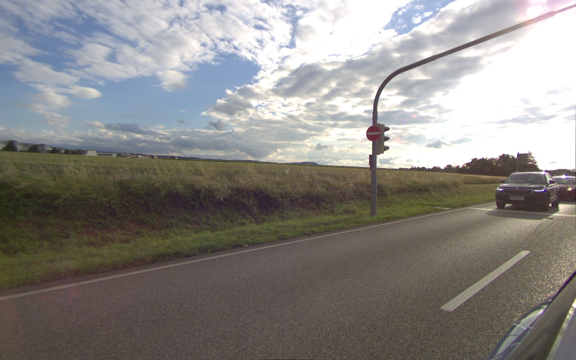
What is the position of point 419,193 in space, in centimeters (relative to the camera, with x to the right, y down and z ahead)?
(906, 113, 1990)

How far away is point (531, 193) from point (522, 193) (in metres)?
0.31

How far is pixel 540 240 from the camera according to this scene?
6704 mm

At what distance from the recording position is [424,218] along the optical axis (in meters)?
10.1

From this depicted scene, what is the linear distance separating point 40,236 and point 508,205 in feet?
59.1

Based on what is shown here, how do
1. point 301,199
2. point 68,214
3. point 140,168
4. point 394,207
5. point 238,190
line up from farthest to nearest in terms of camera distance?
1. point 140,168
2. point 394,207
3. point 301,199
4. point 238,190
5. point 68,214

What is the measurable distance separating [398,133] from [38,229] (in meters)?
11.3

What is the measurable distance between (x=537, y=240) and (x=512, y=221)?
10.1 feet

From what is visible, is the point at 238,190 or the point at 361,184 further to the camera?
the point at 361,184

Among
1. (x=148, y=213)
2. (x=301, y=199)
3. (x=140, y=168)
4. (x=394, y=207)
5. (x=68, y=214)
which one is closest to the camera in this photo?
(x=68, y=214)

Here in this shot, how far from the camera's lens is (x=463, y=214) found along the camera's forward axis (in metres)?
11.1

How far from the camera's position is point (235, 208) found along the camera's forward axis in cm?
1092

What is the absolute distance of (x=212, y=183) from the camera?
10.6 m

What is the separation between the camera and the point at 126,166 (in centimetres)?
1616

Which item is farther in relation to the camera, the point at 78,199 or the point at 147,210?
the point at 147,210

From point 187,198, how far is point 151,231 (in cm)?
177

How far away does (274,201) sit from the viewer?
1197 centimetres

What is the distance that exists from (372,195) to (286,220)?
7281 millimetres

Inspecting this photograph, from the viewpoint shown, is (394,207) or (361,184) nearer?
(394,207)

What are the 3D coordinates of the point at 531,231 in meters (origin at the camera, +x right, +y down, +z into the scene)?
(6.50, 1.38, 7.83)

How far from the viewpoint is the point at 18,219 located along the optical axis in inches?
284

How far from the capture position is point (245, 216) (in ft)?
35.0

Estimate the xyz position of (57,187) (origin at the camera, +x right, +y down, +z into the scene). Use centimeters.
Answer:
(-629, 28, 827)
